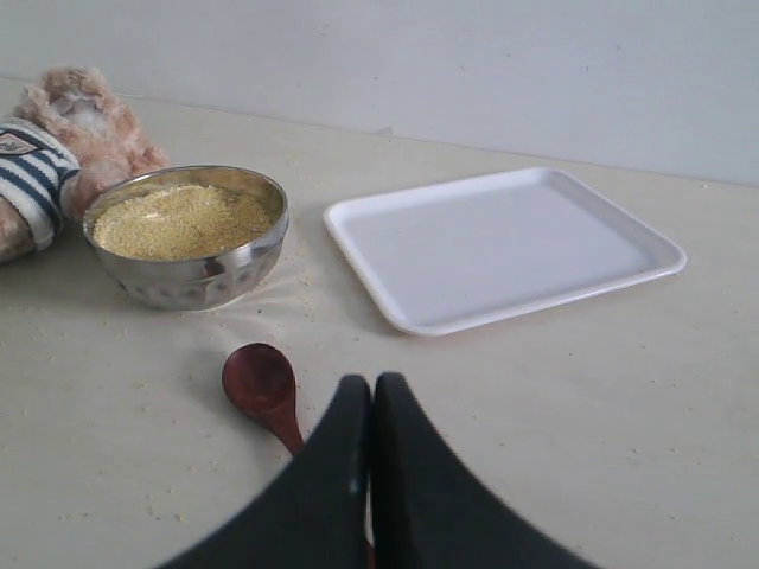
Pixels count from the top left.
[request] If this photo were printed on thin paper and viewed from the front, which side would the bowl located at <204, 283> be on, right or left?
[reply] Left.
[request] Which half of the picture (right or left) would you mask so that the bowl located at <204, 283> disappears?
[reply] Left.
